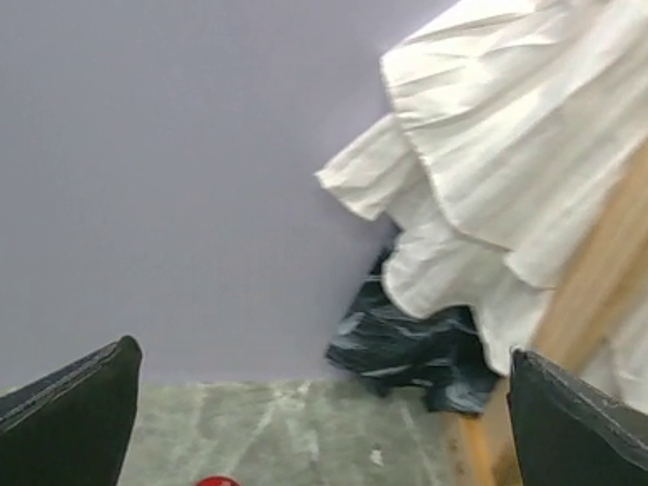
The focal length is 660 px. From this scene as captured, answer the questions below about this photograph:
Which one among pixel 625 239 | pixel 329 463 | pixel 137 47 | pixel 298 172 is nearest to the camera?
pixel 625 239

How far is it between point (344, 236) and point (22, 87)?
10.06 inches

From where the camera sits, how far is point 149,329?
58.2cm

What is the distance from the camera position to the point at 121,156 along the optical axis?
46.8 cm

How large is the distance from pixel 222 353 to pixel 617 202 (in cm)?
37.4

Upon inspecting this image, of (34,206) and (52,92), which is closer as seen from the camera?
(52,92)

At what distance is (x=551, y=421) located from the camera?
11.5cm

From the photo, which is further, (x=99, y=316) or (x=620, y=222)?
(x=99, y=316)

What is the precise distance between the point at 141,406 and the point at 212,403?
6.5 centimetres

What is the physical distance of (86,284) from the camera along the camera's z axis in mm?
540

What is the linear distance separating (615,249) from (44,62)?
37.1cm

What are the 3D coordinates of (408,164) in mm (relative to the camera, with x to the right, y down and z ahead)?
(60, -55, 467)

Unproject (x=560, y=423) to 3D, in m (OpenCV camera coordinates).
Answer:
(0.041, 0.032, 0.111)

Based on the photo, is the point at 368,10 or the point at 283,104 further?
the point at 283,104

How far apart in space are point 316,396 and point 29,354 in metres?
0.264

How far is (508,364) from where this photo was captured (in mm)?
475

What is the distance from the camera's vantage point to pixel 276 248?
53.9cm

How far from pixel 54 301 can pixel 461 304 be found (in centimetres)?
34.5

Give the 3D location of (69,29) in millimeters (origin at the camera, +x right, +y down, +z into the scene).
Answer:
(-153, -128, 405)

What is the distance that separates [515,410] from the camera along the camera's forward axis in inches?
5.47

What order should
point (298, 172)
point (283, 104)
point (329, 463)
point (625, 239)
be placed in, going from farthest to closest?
point (329, 463), point (298, 172), point (283, 104), point (625, 239)

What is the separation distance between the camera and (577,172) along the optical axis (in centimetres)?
40.4

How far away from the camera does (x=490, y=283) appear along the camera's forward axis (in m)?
0.494
